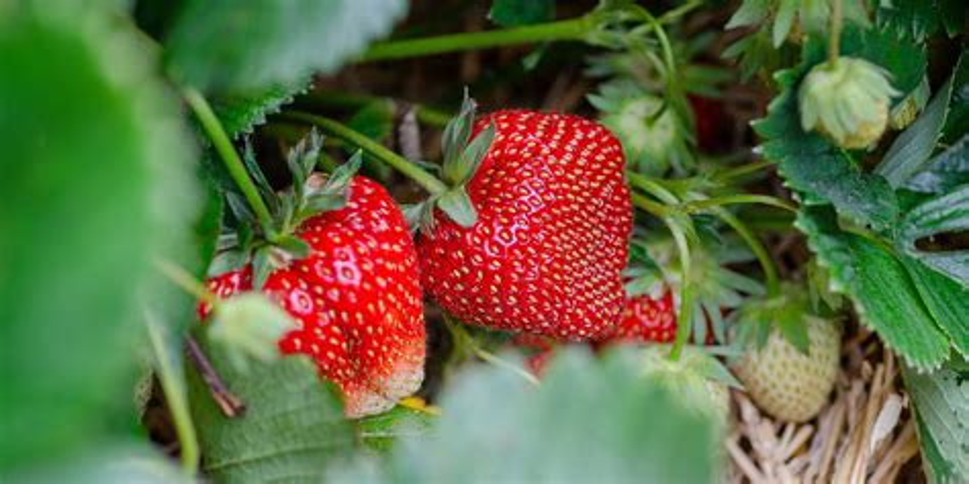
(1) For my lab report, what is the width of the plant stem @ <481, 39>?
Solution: 0.1 inches
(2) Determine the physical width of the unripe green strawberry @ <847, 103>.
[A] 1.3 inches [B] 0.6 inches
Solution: B
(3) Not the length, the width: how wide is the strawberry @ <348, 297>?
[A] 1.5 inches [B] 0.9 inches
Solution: A
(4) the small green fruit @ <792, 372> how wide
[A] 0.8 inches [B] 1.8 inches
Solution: A
